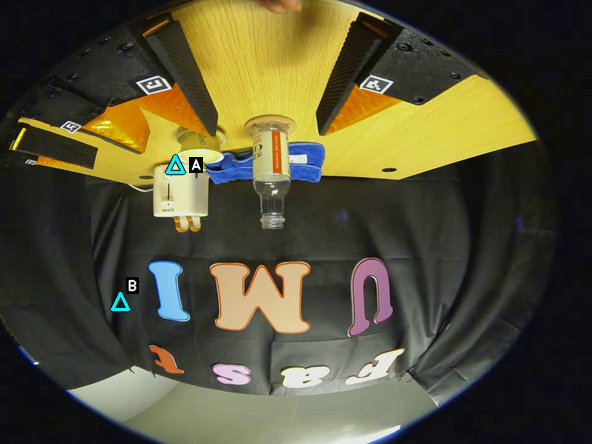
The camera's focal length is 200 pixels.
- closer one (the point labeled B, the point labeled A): the point labeled A
